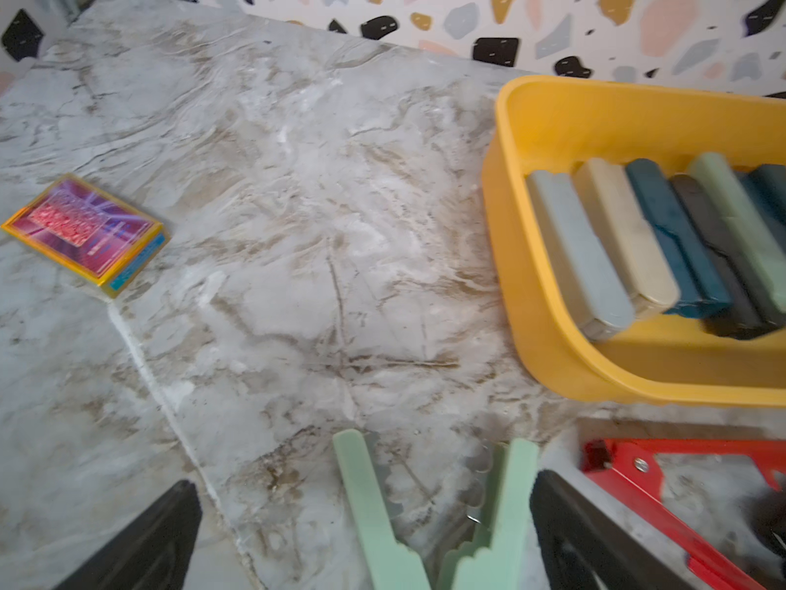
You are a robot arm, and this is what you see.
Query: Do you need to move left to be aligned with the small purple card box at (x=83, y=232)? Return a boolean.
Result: True
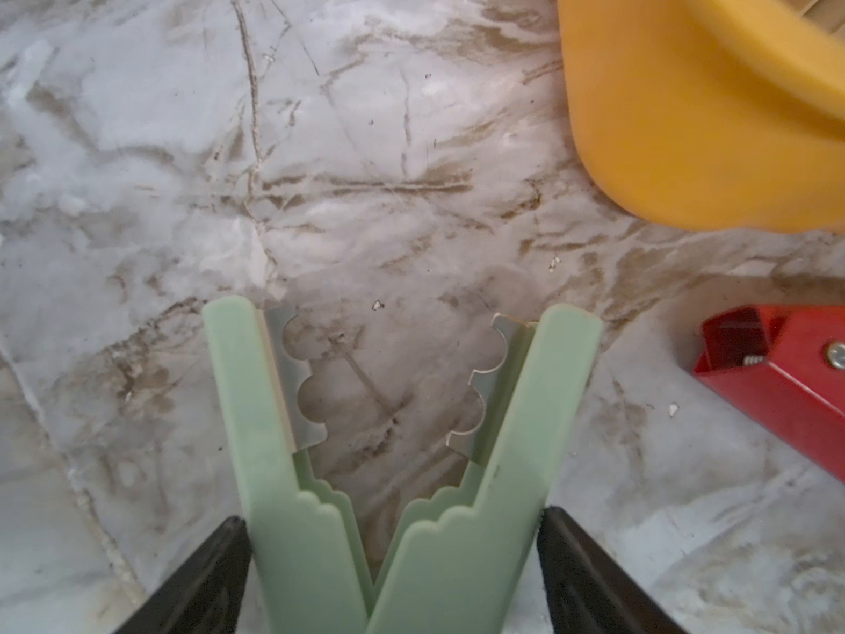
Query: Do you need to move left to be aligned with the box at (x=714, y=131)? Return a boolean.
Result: False
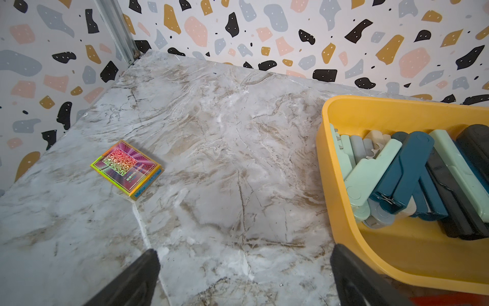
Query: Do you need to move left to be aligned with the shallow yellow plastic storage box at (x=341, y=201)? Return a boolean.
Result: False
